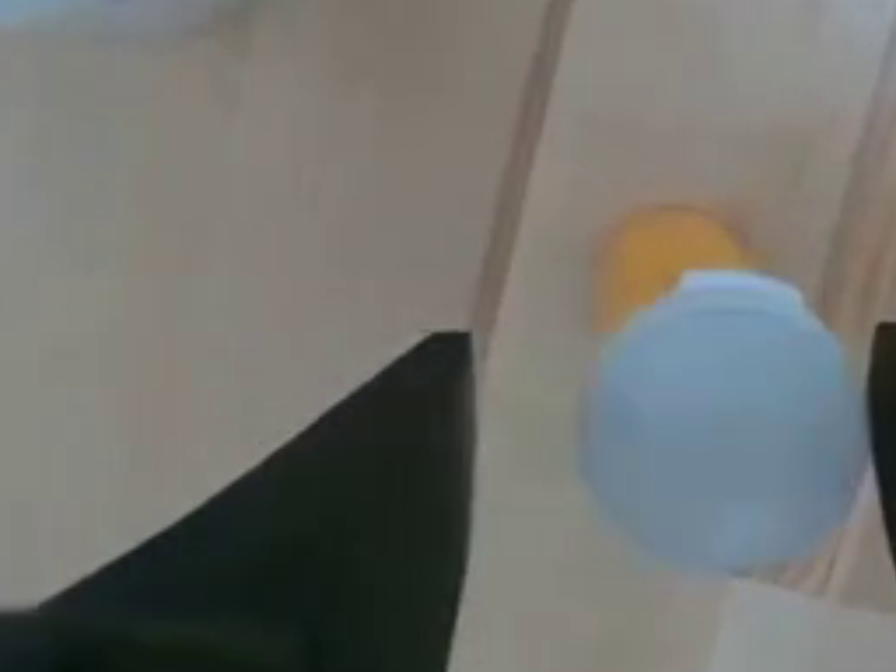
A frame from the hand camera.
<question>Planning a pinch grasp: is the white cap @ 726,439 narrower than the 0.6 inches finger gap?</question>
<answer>no</answer>
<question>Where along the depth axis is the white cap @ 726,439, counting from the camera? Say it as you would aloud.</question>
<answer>four inches</answer>
